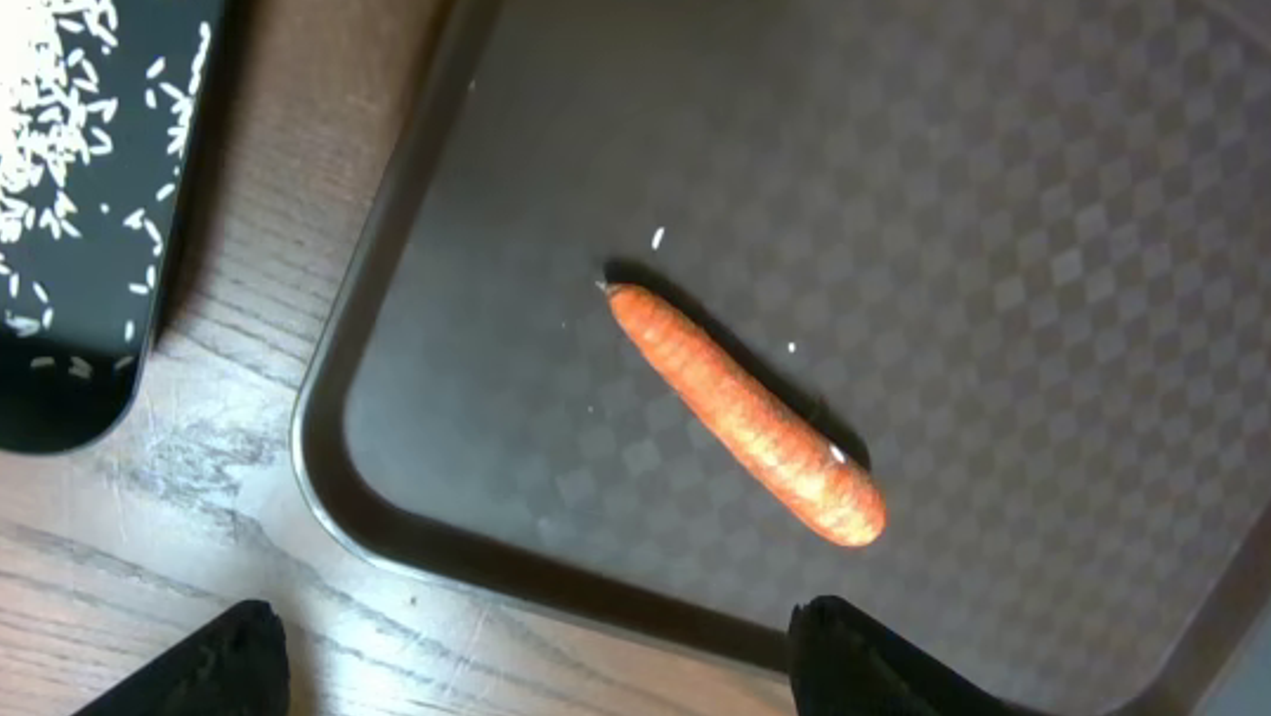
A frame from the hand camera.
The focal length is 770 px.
Suppose the planner flips the frame vertically. Which side, right or left, holds the black tray at pixel (939, 140)?
(a) right (b) left
(a)
Viewed in portrait after a clockwise quarter-turn, does the black tray at pixel (939, 140) lie toward the bottom or top?
(a) top (b) bottom
(b)
